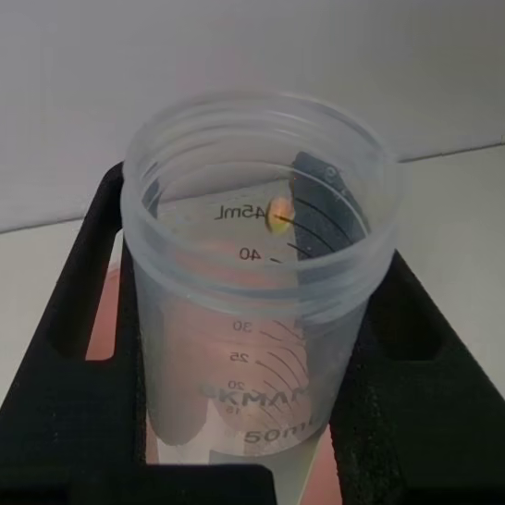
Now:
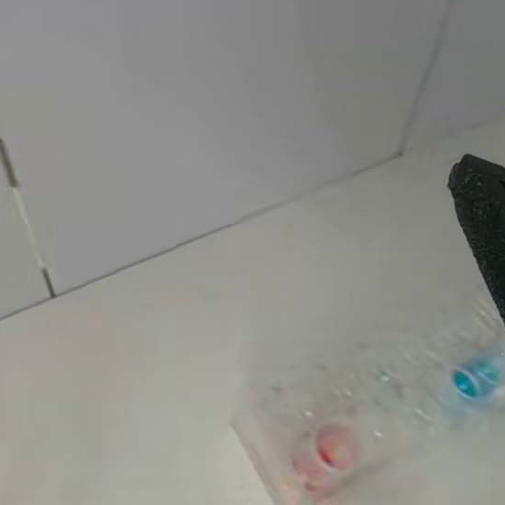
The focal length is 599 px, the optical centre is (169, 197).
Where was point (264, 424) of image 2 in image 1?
out of view
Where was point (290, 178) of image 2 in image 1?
out of view
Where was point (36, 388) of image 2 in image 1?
[500, 256]
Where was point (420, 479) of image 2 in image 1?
out of view
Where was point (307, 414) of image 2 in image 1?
out of view
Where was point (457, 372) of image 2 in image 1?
out of view
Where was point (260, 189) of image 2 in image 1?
out of view
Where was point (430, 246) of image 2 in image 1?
out of view
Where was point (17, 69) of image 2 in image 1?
out of view
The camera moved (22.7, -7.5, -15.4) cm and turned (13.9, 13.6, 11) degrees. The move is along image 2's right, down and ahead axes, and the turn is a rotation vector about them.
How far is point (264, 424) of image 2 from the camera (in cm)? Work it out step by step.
In image 1: out of view, so can't triangulate
Estimated depth ≈ 47.9 cm
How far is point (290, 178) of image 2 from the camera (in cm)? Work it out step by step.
In image 1: out of view, so can't triangulate
Estimated depth ≈ 59.1 cm
